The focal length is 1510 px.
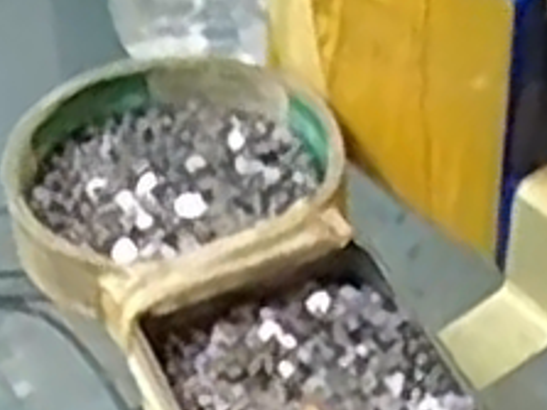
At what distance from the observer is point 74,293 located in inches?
14.12

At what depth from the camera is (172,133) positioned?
1.325 feet

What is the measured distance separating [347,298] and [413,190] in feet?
0.13

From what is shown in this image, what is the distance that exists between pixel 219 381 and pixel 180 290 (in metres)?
0.02

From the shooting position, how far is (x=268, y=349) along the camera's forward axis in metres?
0.34

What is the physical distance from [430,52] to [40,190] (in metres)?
0.11

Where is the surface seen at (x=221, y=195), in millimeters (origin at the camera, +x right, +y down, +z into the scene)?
(-13, -3, 384)

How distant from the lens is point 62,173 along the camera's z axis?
39.5 cm

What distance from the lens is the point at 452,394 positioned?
0.33m

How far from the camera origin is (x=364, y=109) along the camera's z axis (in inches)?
15.02

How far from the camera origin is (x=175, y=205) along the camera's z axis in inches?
14.99

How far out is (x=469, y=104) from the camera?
34.7cm

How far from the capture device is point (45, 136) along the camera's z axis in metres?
0.40

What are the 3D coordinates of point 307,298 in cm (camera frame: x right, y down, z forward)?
(0.8, 2.2, 35.8)

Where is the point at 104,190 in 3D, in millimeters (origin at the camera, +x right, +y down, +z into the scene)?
(-43, -4, 387)

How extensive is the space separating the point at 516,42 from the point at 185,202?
99mm

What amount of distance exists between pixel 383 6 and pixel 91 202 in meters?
0.09

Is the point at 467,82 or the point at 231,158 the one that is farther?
the point at 231,158

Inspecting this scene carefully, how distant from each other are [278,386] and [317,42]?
0.10 m

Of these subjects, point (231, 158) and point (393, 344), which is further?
point (231, 158)
